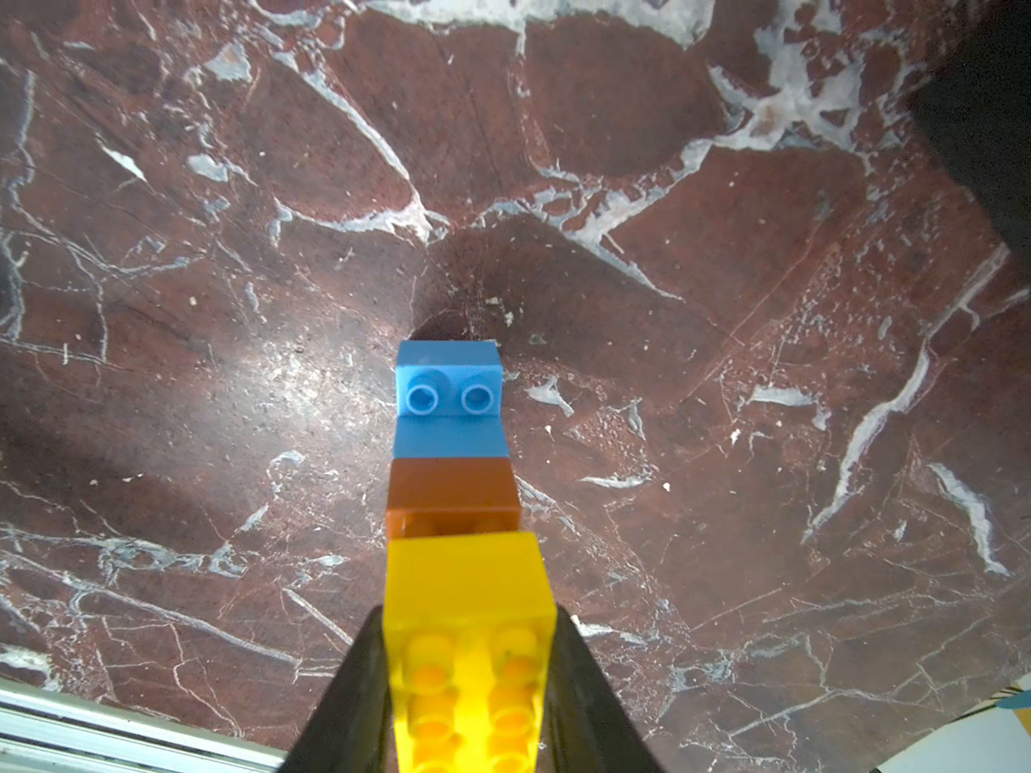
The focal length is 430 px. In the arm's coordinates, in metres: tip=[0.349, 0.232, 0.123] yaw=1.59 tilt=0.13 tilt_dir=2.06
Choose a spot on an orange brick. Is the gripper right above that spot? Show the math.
Orange brick: pixel (447, 495)
Spot straight below the gripper: (468, 627)
Gap right in the image ≈ -0.003 m
Gap up in the image ≈ 0.020 m
Image right, in the arm's axes = (cos(yaw), sin(yaw)) = (cos(1.59), sin(1.59)) = (-0.019, 1.000)
Image up, in the arm's axes = (-sin(yaw), cos(yaw)) = (-1.000, -0.019)
Move = gap right · image right + gap up · image up = -0.003 · (-0.019, 1.000) + 0.020 · (-1.000, -0.019) = (-0.020, -0.003) m
Target = tip + move = (0.349, 0.232) + (-0.020, -0.003) = (0.329, 0.229) m
Length of the move = √((-0.020)² + (-0.003)²) = 0.02022 m
Lined up (within 0.02 m)? 0.02022 ≥ 0.02, so no
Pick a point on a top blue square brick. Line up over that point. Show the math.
Top blue square brick: pixel (447, 374)
Spot straight below the gripper: (468, 627)
Gap right in the image ≈ 0.000 m
Gap up in the image ≈ 0.036 m
Image right, in the arm's axes = (cos(yaw), sin(yaw)) = (cos(1.59), sin(1.59)) = (-0.019, 1.000)
Image up, in the arm's axes = (-sin(yaw), cos(yaw)) = (-1.000, -0.019)
Move = gap right · image right + gap up · image up = 0.000 · (-0.019, 1.000) + 0.036 · (-1.000, -0.019) = (-0.036, -0.001) m
Target = tip + move = (0.349, 0.232) + (-0.036, -0.001) = (0.313, 0.231) m
Length of the move = √((-0.036)² + (-0.001)²) = 0.036 m
Lined up already (within 0.02 m)? 0.036 ≥ 0.02, so no
